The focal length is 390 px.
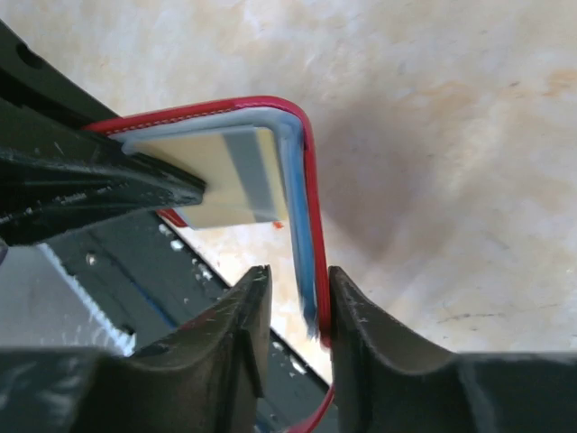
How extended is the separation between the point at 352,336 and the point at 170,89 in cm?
24.4

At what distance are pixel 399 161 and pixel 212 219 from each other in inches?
4.16

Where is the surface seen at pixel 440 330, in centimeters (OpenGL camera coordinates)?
(8.2, -6.1, -20.5)

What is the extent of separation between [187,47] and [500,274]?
0.241 m

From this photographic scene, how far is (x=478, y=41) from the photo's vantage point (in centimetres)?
17.8

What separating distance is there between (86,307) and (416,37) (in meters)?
0.350

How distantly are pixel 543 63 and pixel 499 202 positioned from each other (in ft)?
0.209

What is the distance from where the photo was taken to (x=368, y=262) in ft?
0.727

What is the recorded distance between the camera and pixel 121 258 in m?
0.330

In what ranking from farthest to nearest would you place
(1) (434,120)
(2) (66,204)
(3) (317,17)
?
(3) (317,17), (1) (434,120), (2) (66,204)

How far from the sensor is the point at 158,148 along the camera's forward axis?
0.503 feet

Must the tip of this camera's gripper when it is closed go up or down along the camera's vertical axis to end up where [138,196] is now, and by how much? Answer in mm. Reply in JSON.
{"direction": "up", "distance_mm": 30}

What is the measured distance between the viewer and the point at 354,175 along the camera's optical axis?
21.9 cm

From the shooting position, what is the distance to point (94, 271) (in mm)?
347

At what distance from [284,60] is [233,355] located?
0.620 feet

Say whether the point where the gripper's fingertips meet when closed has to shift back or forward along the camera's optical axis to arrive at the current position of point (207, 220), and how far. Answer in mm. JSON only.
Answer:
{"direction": "forward", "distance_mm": 67}

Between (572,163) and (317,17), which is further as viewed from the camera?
(317,17)

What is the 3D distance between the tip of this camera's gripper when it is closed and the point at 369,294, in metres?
0.090

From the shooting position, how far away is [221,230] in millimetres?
276

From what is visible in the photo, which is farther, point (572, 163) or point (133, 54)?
point (133, 54)

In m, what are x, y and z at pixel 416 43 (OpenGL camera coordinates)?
(0.064, 0.087, -0.192)

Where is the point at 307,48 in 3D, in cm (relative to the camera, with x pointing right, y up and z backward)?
(1.1, 9.6, -22.3)

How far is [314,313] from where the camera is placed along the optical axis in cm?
12.6

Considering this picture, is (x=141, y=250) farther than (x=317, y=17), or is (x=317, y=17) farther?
(x=141, y=250)

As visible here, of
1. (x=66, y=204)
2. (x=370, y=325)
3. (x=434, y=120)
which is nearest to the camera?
(x=370, y=325)

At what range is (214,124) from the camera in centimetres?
14.4

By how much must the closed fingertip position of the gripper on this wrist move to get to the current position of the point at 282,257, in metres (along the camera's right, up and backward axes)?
(-0.007, -0.005, -0.104)
